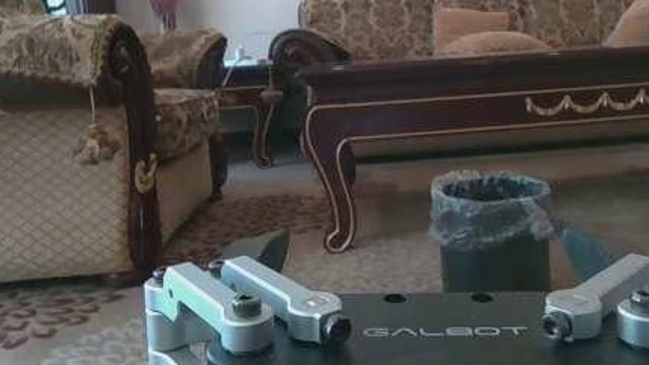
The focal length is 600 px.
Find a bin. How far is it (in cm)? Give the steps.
Position in the image: (490, 230)
Endpoints: (430, 231), (554, 231)
Size in pixels = 554 − 430 = 124 px
Actual size ≈ 23.7 cm
Depth = focal length × actual size / size in pixels = 600 × 23.7 / 124 = 114.7 cm
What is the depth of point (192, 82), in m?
2.153
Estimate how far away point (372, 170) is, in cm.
275.7
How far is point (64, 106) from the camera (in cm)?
135.1
